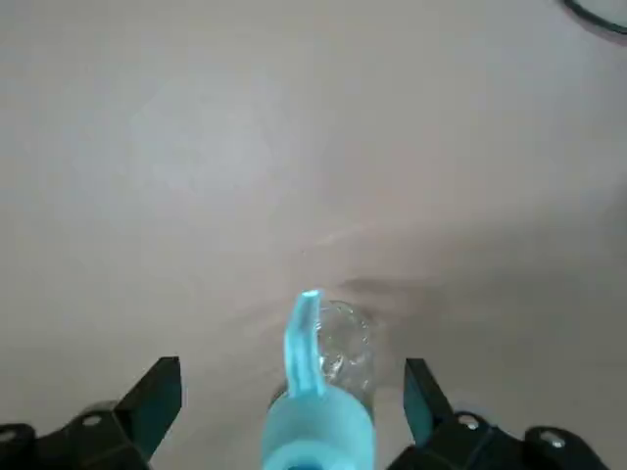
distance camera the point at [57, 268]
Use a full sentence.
The point at [57, 268] is at a depth of 0.39m.
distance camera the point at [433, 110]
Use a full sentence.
The point at [433, 110] is at a depth of 0.34m.
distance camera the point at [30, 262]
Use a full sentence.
The point at [30, 262] is at a depth of 0.39m.
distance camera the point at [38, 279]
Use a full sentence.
The point at [38, 279] is at a depth of 0.39m.
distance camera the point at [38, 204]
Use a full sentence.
The point at [38, 204] is at a depth of 0.38m.
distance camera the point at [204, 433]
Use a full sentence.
The point at [204, 433] is at a depth of 0.40m.
